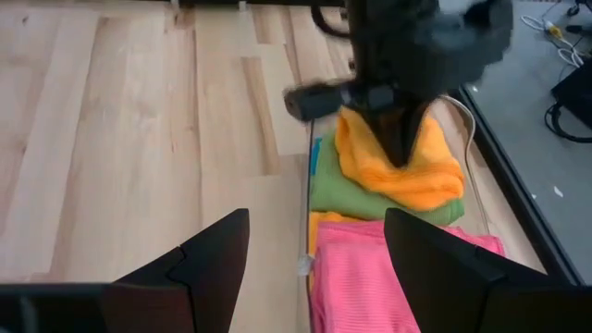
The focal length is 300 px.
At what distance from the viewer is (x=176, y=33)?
0.45 m

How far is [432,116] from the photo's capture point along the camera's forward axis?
451 millimetres

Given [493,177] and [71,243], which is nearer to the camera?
[71,243]

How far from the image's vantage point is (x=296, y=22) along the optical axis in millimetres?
509

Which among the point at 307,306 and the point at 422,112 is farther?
the point at 307,306

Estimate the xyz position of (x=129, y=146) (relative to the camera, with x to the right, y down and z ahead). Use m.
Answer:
(-0.191, -0.026, 0.348)

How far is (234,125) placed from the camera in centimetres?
38.6

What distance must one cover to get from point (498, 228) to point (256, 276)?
30.6 centimetres

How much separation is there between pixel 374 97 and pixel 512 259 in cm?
28.4

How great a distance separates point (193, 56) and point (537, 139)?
1.97 metres

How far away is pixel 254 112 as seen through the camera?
0.40m

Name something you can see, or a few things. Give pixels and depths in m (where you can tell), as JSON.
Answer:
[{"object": "pink towel", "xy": [388, 277]}, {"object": "green folded towel", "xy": [351, 193], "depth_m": 0.287}]

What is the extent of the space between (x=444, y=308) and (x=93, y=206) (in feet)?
1.11

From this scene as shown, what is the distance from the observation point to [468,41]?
18.9 cm

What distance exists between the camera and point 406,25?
0.21 meters

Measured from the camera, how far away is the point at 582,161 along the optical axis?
1643mm

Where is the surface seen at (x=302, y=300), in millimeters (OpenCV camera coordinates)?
(10, 131, 297)

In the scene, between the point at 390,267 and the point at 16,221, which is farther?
the point at 16,221
